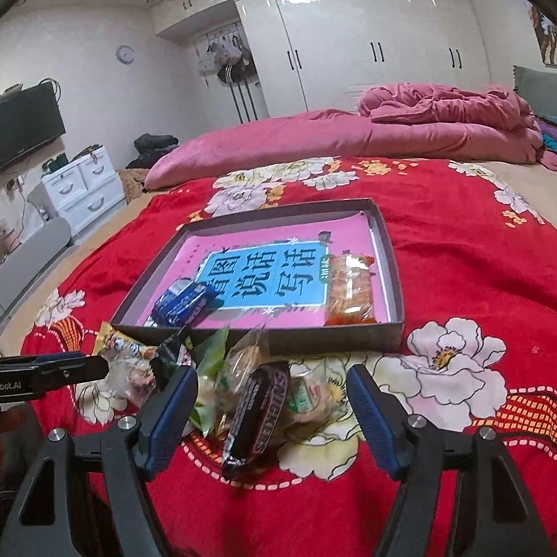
<question>How much distance separates the camera from the blue packet at (183, 303)? Reply in plain English.</question>
<answer>About 267 millimetres from the camera.</answer>
<question>How much distance separates the camera from the orange snack bag at (350, 288)? Reply in plain English.</question>
<answer>About 220 millimetres from the camera.</answer>
<question>How much distance separates the camera from the pink duvet at (427, 120)? Reply in plain English.</question>
<answer>About 532 millimetres from the camera.</answer>
